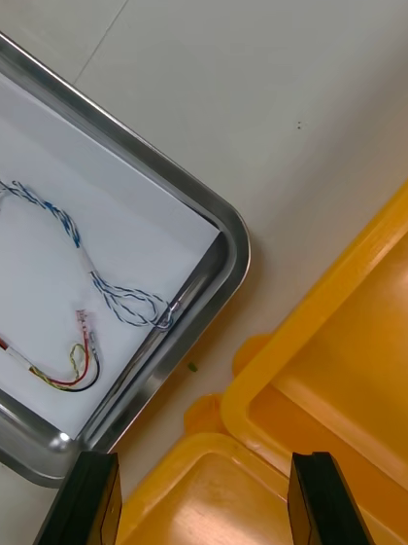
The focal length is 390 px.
The spot at (x=189, y=63): more than 0.1 metres from the lens or not?
Answer:
Yes.
State how much farther from the camera the spot at (x=124, y=410) is than the spot at (x=243, y=454). (Unit: m)
Answer:
0.045 metres.
Identify the one closer to the camera: the spot at (x=125, y=345) or the spot at (x=35, y=534).
Answer:
The spot at (x=125, y=345).
Work out how far the spot at (x=74, y=403) is from the camera's viewpoint. (Unit: m)
Answer:
0.309 metres.
does the camera sit more than 0.7 metres from the spot at (x=160, y=525)
Answer:
No.
how far between the spot at (x=125, y=345) and the spot at (x=243, y=454)
(Unit: m)
Answer:
0.118 metres.
